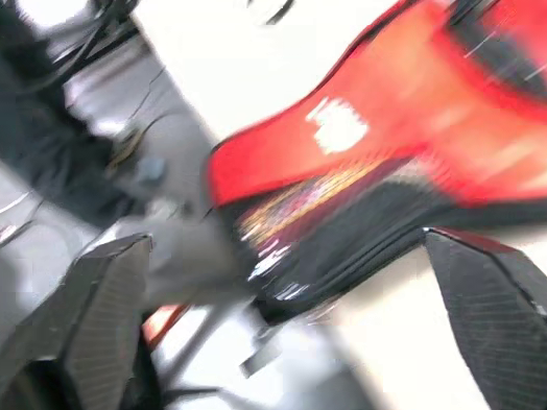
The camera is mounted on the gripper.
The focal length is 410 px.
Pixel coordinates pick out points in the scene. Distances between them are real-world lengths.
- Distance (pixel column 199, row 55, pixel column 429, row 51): 19 cm.
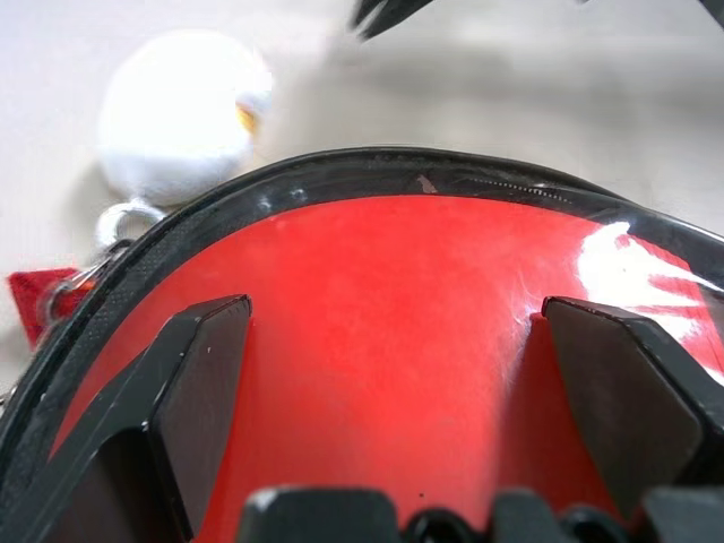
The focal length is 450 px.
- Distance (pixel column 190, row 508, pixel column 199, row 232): 8 cm.
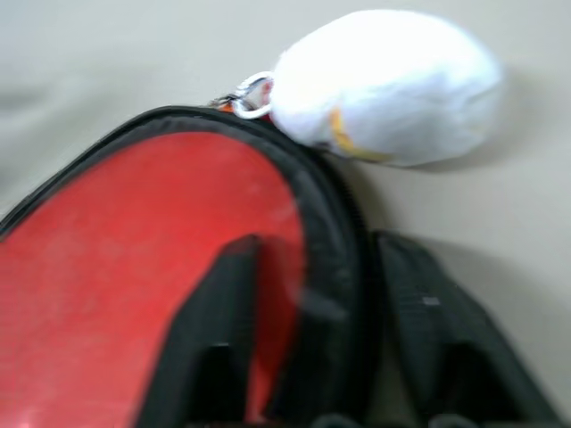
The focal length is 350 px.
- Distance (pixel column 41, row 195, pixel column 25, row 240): 3 cm.
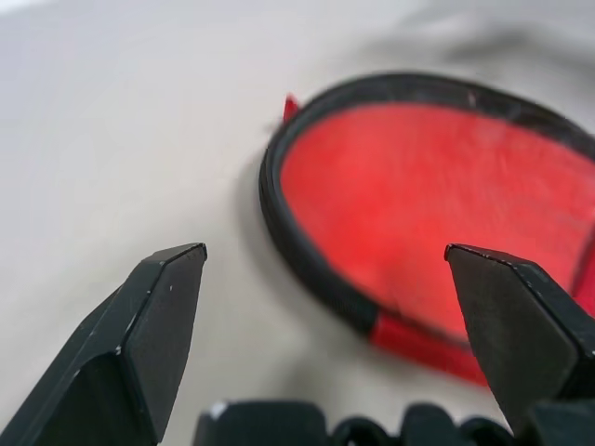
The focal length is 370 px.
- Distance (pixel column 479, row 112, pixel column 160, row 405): 24 cm.
